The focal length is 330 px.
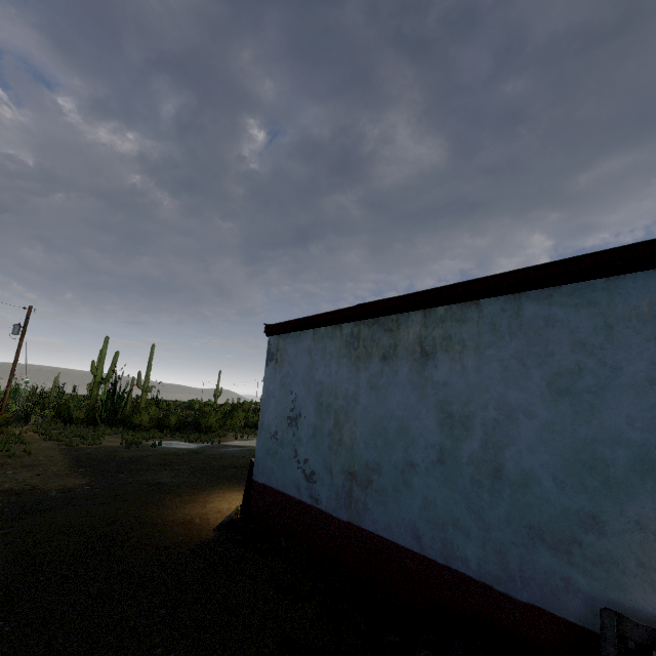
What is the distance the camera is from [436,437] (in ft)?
13.9

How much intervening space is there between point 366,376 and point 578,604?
3.34 m

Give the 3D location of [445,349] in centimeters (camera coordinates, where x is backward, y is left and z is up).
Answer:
(-438, -157, -28)

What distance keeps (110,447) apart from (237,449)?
6.70m

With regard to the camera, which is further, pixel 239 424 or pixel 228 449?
pixel 239 424

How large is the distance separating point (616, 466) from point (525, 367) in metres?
1.14

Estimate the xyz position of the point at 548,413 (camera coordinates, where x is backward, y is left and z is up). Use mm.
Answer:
(-3385, -2279, -883)

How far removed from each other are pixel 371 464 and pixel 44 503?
7.86 m

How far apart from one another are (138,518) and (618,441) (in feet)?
26.6

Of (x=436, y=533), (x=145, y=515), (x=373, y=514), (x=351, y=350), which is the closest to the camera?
(x=436, y=533)

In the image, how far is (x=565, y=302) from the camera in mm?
3469

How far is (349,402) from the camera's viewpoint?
5.49 m

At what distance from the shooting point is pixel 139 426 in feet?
81.9

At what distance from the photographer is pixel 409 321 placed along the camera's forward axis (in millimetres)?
4902

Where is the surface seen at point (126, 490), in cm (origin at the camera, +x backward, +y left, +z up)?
(-905, 556, -448)

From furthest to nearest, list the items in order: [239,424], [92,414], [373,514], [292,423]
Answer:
[239,424] → [92,414] → [292,423] → [373,514]

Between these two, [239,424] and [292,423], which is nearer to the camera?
[292,423]

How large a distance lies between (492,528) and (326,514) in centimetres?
271

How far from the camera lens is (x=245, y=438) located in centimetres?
2600

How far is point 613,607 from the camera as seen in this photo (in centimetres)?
278

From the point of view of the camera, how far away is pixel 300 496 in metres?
5.91

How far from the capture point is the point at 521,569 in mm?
3301

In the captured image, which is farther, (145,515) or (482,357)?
(145,515)
